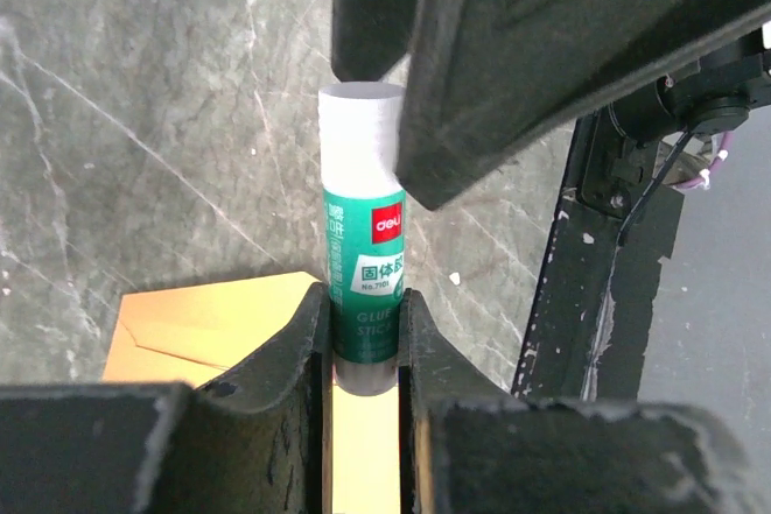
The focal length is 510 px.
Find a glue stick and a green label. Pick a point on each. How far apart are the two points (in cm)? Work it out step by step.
Glue stick: pixel (357, 105), depth: about 10.0 cm
Green label: pixel (364, 219), depth: about 11.1 cm
Difference in the image plane: about 2.2 cm
Depth difference = 11.1 - 10.0 = 1.1 cm
Total distance = sqrt(difference in the image plane^2 + depth difference^2) = sqrt(2.2^2 + 1.1^2) = 2.5 cm
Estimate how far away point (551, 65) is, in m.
0.082
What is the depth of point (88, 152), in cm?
33.7
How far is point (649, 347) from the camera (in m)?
0.446
